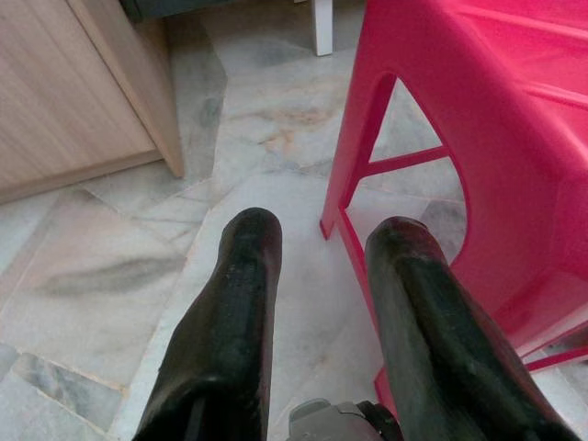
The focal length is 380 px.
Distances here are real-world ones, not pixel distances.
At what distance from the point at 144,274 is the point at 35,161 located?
259 mm

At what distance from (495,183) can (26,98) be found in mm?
600

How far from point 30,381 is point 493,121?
702 mm

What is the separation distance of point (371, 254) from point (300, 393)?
0.495 m

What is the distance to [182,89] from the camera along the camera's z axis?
0.878m

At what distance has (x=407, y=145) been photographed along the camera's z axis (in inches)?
29.15

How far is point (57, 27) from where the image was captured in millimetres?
452

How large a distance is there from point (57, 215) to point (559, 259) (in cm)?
81.1

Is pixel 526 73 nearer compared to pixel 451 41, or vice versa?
pixel 526 73

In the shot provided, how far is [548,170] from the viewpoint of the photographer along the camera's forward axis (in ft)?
0.525

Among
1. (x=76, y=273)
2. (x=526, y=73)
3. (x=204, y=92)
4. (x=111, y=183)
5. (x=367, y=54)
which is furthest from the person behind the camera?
(x=204, y=92)

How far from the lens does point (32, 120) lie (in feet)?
1.808

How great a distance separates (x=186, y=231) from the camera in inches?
27.01

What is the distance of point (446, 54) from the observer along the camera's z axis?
0.213m

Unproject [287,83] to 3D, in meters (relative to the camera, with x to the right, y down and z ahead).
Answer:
(-0.021, -0.313, 0.864)

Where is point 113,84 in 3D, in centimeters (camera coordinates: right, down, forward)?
(-26.2, -19.3, 53.4)

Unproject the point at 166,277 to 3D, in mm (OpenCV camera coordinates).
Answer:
(-223, 101, 644)

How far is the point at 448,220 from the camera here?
2.131ft

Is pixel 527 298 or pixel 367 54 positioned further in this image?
pixel 367 54

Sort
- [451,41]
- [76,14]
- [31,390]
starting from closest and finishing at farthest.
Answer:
[451,41], [76,14], [31,390]

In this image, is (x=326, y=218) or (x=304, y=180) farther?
(x=304, y=180)

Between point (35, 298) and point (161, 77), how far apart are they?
471mm

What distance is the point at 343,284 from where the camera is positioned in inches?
23.91
